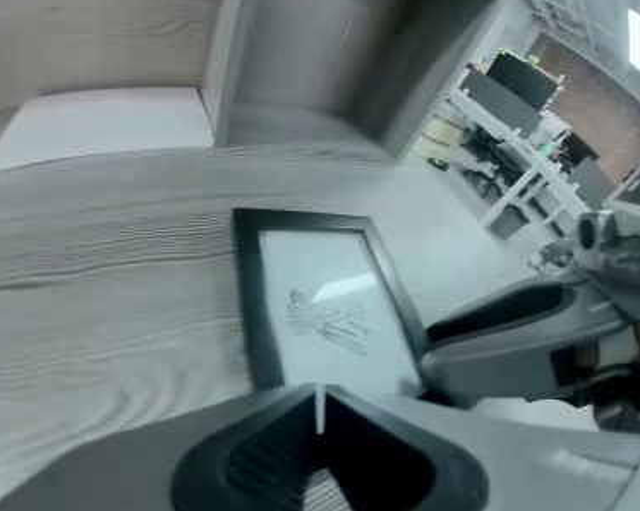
Given the spot at (191, 192) and the spot at (495, 114), the farther one from the lens is the spot at (495, 114).
Given the spot at (172, 482) and the spot at (199, 134), the farther one from the lens is the spot at (199, 134).
Given the spot at (517, 168) and the spot at (517, 139), the farther one from the lens is the spot at (517, 168).
The spot at (368, 31) has a depth from the camera of 29.2 centimetres.
The Euclidean distance from the spot at (495, 114) to the spot at (368, 31) measures 215.0 centimetres.
